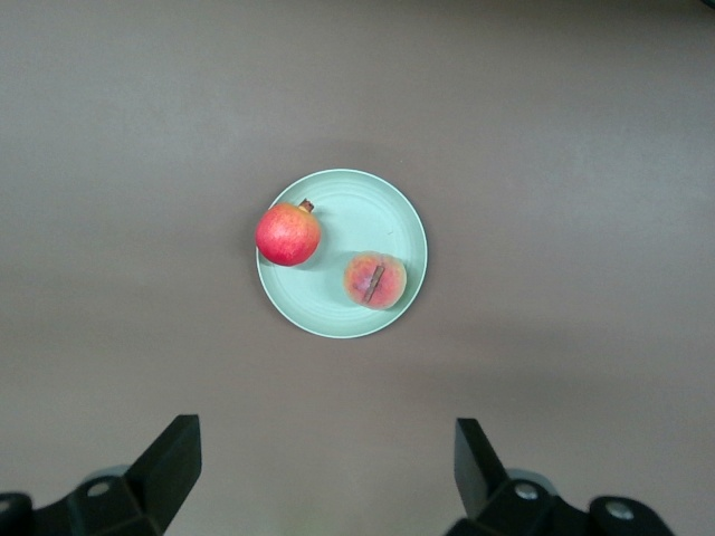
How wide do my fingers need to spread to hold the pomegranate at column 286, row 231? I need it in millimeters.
Around 82 mm.

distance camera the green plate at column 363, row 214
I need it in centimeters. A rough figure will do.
Around 59 cm.

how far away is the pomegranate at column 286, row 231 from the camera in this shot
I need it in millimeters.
Around 527 mm.

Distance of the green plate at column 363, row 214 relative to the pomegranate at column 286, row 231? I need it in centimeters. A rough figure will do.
Around 11 cm.

